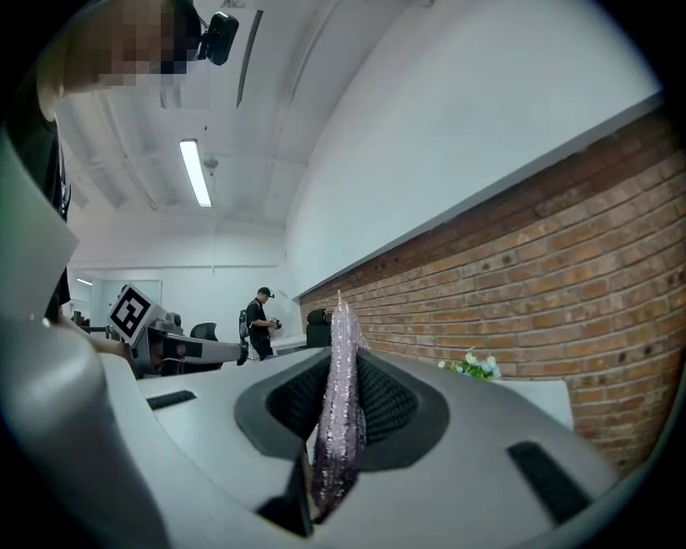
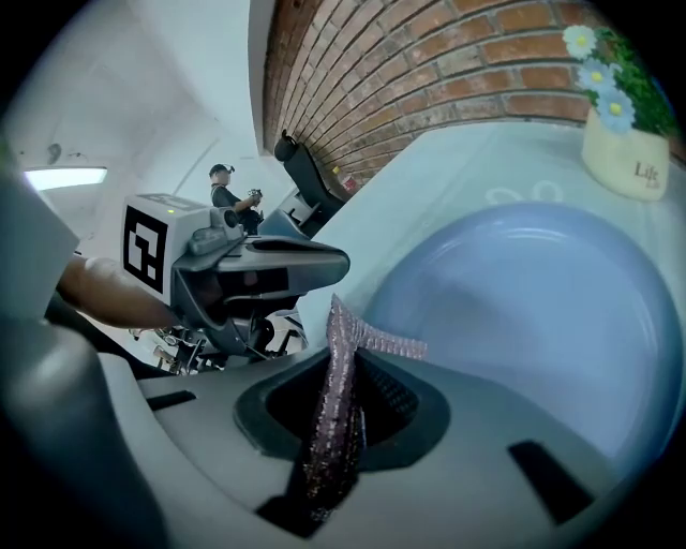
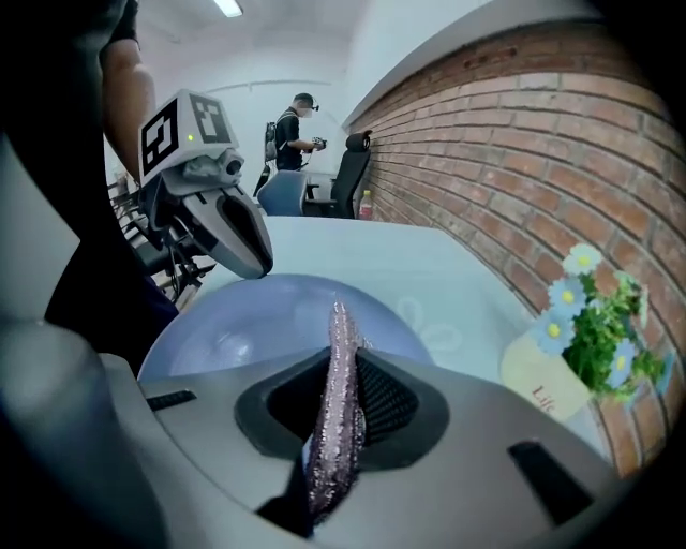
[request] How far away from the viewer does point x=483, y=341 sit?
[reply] 17.1 centimeters.
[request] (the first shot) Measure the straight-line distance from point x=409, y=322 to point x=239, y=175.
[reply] 276.5 centimeters.
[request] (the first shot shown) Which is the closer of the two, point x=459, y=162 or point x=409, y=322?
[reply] Point x=459, y=162.
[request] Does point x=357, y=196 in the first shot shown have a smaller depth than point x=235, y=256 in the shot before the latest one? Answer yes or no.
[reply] No.
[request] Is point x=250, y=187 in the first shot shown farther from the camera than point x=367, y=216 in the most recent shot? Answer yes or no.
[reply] Yes.
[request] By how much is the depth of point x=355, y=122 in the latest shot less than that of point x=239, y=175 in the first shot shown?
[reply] 29.1 centimeters.
